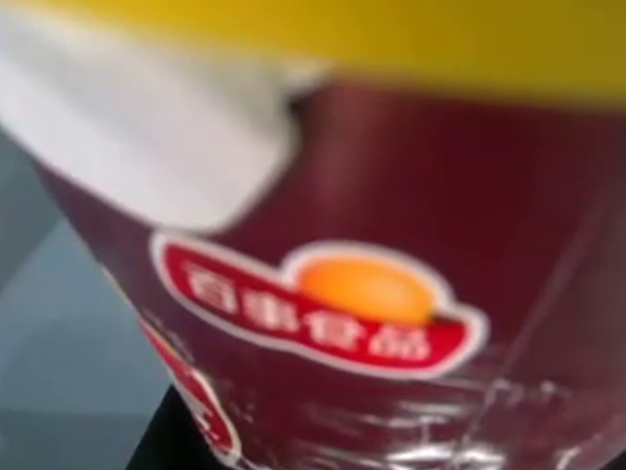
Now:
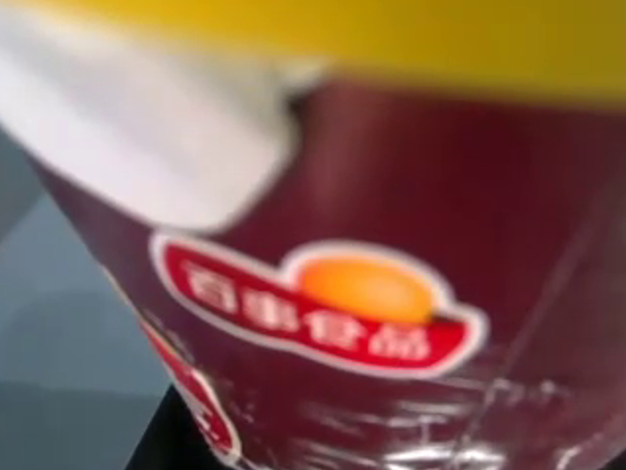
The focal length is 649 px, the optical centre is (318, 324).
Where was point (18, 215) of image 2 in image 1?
[32, 246]
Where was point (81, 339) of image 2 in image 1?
[87, 365]
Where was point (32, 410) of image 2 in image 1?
[41, 435]
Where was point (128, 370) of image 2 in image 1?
[133, 394]
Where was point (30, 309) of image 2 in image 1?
[38, 338]
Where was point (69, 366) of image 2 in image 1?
[76, 392]
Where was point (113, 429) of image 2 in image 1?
[119, 452]
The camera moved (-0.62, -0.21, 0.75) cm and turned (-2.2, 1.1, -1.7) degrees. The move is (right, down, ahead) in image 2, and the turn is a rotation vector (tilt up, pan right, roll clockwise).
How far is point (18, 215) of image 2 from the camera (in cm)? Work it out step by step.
Same point in image 1: (32, 246)
Lens distortion: small
With the camera's turn undone = (32, 246) rotated by (2.2, -1.1, 1.7) degrees = (18, 211)
Parallax in y = 211 - 215 = -4 px, too small to triangulate
Estimated depth ~ 29.9 cm
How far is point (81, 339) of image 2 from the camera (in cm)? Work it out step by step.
Same point in image 1: (87, 365)
Lens distortion: small
With the camera's turn undone = (87, 365) rotated by (2.2, -1.1, 1.7) degrees = (72, 333)
Parallax in x = 72 - 81 = -9 px, too small to triangulate
Estimated depth ~ 27.5 cm
